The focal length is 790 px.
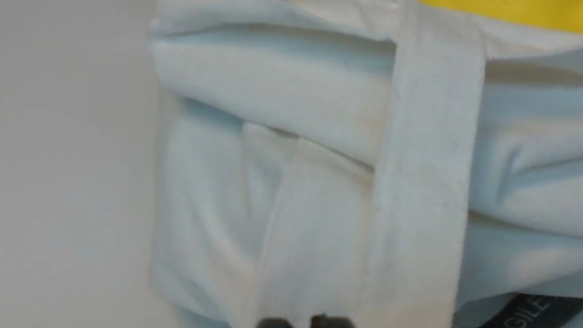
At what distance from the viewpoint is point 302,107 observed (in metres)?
0.23

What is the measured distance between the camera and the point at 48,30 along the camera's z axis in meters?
0.45

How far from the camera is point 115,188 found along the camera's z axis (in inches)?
13.79

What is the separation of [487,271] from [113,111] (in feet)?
0.72

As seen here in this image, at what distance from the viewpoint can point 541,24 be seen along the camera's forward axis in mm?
246

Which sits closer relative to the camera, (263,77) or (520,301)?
(263,77)

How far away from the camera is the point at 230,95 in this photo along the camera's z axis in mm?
236

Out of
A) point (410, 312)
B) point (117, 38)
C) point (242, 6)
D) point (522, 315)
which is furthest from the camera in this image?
point (117, 38)

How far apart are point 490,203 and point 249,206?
7.0cm

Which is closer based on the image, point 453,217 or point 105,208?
point 453,217

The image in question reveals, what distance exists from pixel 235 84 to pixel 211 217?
41 mm

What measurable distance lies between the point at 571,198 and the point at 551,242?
1.8cm

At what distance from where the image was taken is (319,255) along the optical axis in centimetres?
21.1

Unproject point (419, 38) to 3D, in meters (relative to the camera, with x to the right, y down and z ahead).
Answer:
(0.035, -0.034, 0.216)

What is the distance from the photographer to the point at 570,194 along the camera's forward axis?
0.23 m

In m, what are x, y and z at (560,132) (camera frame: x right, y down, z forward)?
(0.078, -0.009, 0.230)

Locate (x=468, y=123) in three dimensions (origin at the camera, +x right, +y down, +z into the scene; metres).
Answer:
(0.046, -0.010, 0.206)

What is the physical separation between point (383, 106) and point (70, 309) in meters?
0.15

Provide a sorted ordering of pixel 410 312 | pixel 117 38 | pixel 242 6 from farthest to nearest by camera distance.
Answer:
pixel 117 38, pixel 242 6, pixel 410 312

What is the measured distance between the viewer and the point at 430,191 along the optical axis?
203 millimetres

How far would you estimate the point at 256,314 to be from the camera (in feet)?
0.69

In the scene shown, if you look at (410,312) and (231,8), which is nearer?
(410,312)

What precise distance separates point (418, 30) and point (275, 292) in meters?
0.08
